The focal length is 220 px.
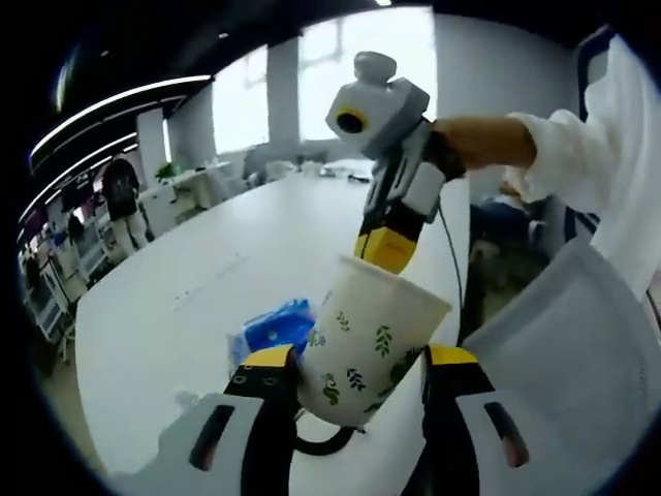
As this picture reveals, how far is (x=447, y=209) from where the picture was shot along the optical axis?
881 mm

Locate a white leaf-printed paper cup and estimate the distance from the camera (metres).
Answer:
(370, 341), 0.090 metres

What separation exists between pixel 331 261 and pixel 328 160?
2454 mm

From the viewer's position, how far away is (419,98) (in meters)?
0.143

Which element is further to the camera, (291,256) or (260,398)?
(291,256)

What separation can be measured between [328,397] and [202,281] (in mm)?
558

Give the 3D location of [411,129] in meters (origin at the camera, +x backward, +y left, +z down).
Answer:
(-0.151, -0.048, -0.100)

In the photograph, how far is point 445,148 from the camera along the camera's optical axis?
14.3cm

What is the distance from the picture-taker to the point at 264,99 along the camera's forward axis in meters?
2.561

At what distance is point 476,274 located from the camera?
57.53 inches

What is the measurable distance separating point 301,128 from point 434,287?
2.926 meters

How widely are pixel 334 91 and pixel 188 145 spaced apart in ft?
13.356

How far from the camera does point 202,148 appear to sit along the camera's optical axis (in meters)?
3.591

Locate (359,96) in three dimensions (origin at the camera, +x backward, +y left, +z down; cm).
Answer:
(-13.5, -0.6, -12.0)

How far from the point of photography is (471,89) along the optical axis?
1508 mm

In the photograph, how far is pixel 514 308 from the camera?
247mm

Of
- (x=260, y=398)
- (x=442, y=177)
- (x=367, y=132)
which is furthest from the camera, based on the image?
(x=367, y=132)

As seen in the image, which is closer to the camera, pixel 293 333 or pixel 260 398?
pixel 260 398
